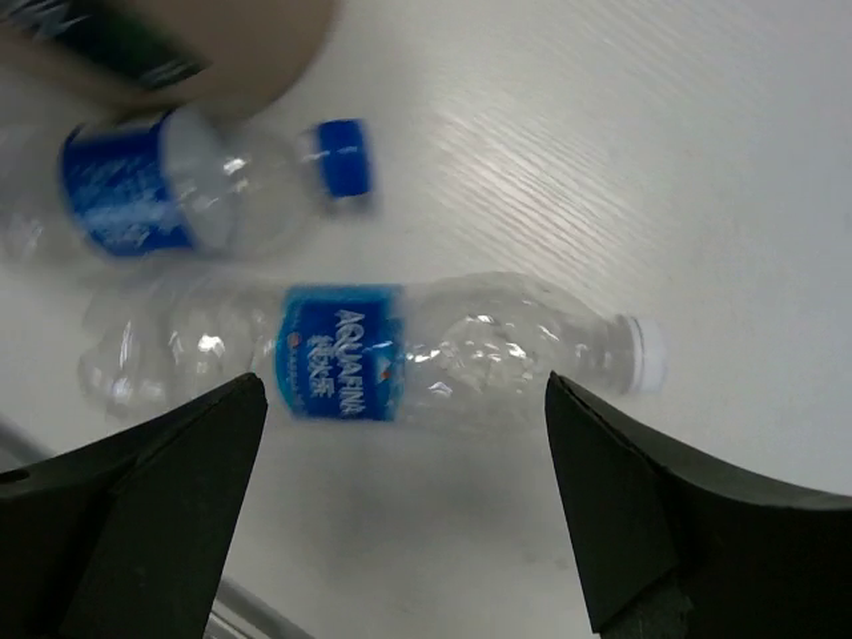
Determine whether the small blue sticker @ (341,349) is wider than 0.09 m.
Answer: no
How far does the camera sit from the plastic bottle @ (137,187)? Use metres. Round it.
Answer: 0.19 m
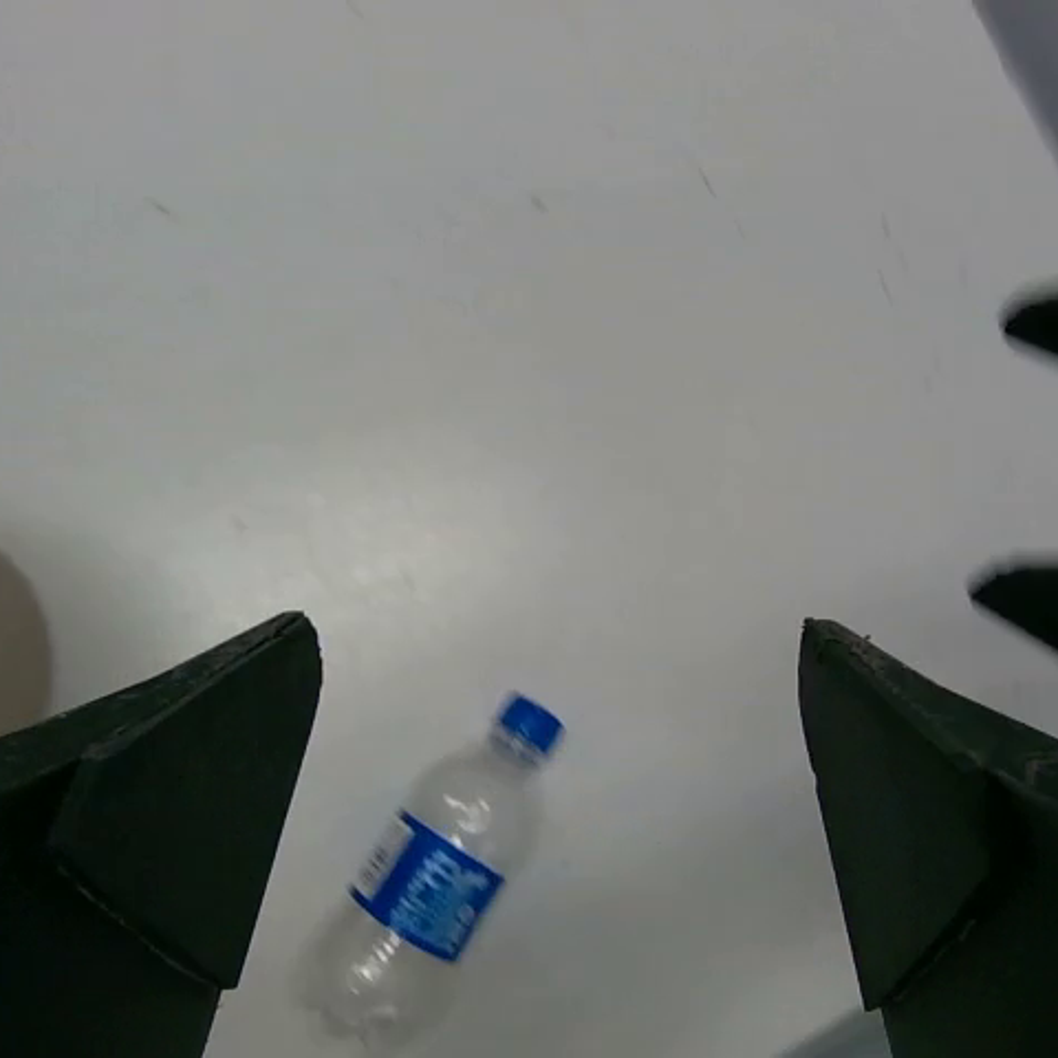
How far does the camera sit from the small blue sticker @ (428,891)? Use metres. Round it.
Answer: 0.36 m
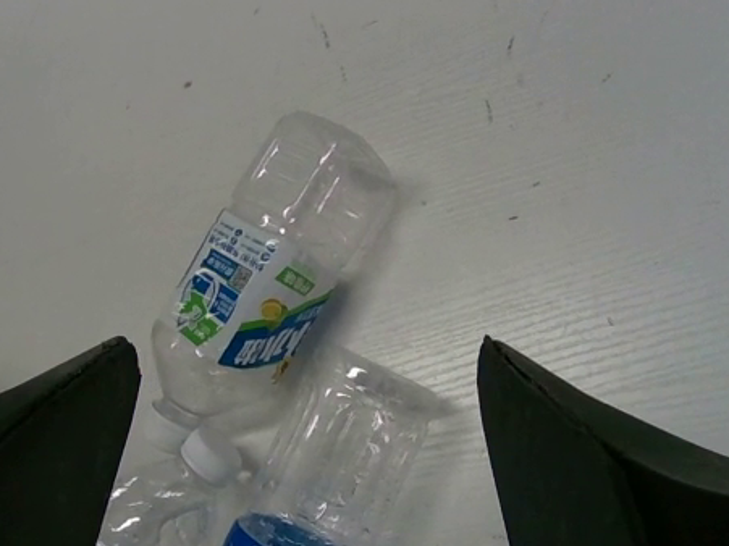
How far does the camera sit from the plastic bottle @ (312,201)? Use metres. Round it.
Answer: 0.33 m
